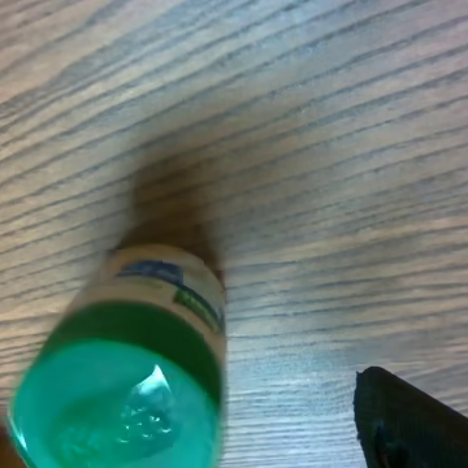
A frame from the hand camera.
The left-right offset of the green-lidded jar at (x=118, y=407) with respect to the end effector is 1.4 cm left.
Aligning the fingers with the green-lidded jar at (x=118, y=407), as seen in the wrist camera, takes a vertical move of 0.8 cm down.
